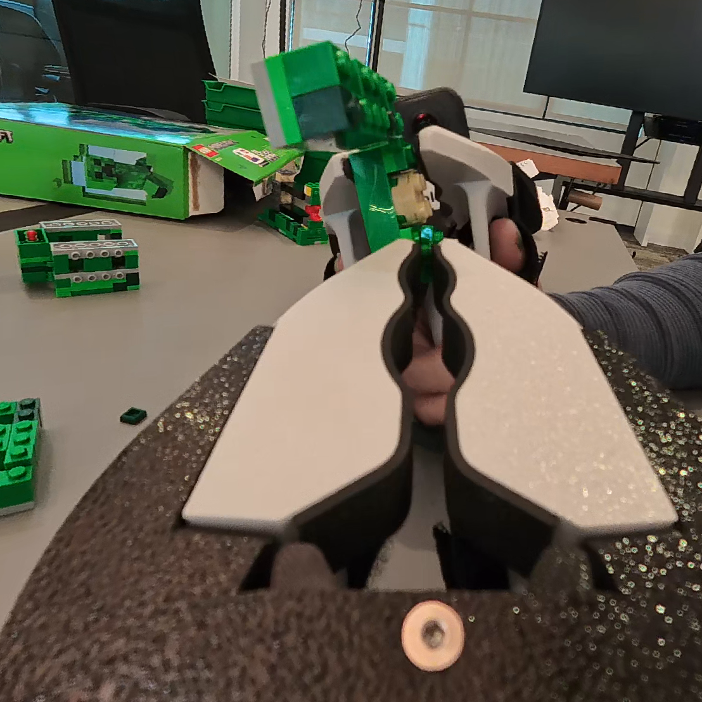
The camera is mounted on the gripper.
Find the depth of the green lego box near x=62, y=156. Use feet. Leave out the unit.
1.7
Along the viewing direction, how far away is the green sub-build near x=82, y=258, in feet? Leave out the unit.
1.2
Quick one: how much further out is the surface at x=482, y=21 than the green lego model near x=325, y=104, in feet? Leave out the unit.
11.6
I'm trying to tell which is farther from the camera, the surface at x=565, y=0 or the surface at x=629, y=216.
surface at x=629, y=216
Please tell me the depth of the surface at x=18, y=448 as seen from the camera. Use feet. Leave out the unit.
0.7
Tell me: the surface at x=633, y=242 or the surface at x=453, y=405, which is nearer the camera?
surface at x=453, y=405
